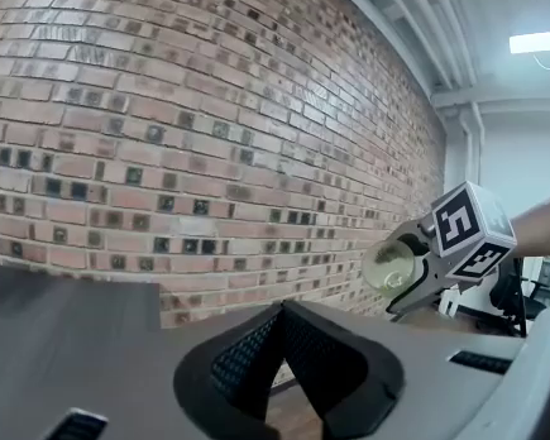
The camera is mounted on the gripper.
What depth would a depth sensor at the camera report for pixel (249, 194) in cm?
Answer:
62.1 centimeters
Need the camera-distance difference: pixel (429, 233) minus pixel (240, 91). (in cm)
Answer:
-33.9 centimeters
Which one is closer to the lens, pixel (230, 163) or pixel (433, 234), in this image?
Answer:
pixel (433, 234)
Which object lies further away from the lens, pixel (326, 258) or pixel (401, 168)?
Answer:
pixel (401, 168)
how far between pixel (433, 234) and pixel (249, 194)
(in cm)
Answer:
52.1 centimeters
